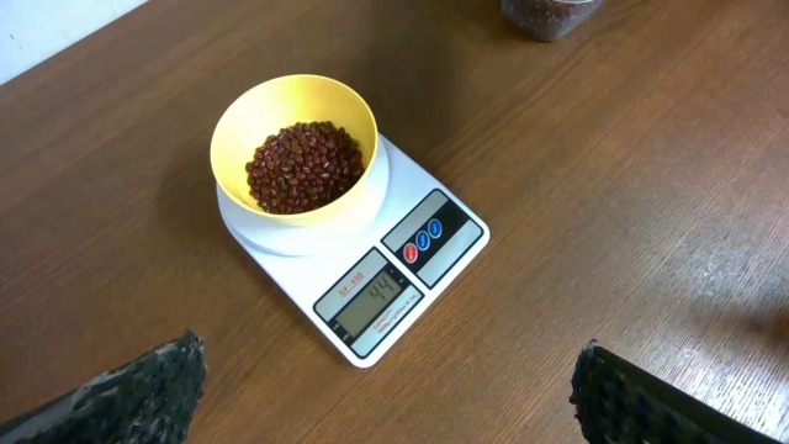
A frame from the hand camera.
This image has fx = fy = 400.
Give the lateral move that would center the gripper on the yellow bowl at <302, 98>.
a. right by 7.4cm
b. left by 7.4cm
b.

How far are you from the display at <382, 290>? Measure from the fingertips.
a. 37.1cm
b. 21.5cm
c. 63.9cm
b.

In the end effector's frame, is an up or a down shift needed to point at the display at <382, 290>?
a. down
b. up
a.

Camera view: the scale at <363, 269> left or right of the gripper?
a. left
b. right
a.

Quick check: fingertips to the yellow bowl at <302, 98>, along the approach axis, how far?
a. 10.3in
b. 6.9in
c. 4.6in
a.

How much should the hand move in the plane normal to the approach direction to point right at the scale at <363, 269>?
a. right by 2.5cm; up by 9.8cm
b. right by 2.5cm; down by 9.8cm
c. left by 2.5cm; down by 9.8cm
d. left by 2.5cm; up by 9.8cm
c.

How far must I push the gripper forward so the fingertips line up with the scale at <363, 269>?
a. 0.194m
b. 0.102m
a.

